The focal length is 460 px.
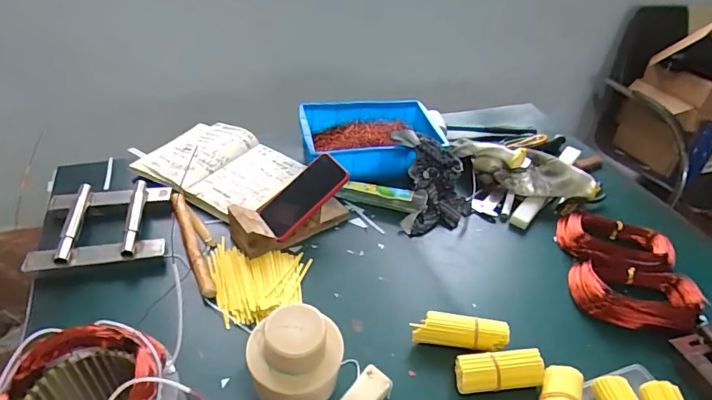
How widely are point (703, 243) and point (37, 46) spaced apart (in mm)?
1495

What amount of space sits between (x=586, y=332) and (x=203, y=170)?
0.706 metres

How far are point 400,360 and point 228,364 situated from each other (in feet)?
0.759

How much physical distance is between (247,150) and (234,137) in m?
0.036

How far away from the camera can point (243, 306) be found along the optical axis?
2.190 ft

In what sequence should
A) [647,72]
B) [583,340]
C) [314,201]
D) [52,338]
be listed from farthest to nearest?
[647,72]
[314,201]
[583,340]
[52,338]

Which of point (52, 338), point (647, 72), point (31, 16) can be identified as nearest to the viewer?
point (52, 338)

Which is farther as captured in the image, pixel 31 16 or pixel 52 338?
pixel 31 16

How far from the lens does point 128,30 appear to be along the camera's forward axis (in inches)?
42.60

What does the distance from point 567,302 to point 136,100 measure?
1.139m

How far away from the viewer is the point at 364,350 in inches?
25.21

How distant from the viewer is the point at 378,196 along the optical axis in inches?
34.32

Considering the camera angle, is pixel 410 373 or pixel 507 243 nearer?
pixel 410 373

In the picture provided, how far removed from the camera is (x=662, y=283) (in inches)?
29.25

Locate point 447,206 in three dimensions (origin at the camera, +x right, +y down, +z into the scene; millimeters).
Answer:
(174, 13, 872)

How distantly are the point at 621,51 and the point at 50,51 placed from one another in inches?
72.47

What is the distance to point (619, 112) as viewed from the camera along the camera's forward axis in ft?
5.663

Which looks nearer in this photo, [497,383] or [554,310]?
[497,383]

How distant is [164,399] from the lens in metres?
0.425

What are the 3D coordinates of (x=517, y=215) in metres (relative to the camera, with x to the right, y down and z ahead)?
(0.310, 0.030, 0.881)

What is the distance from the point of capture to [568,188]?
2.969 feet

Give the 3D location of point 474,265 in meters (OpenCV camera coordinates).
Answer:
(0.209, 0.115, 0.807)

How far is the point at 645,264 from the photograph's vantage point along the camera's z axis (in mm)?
773
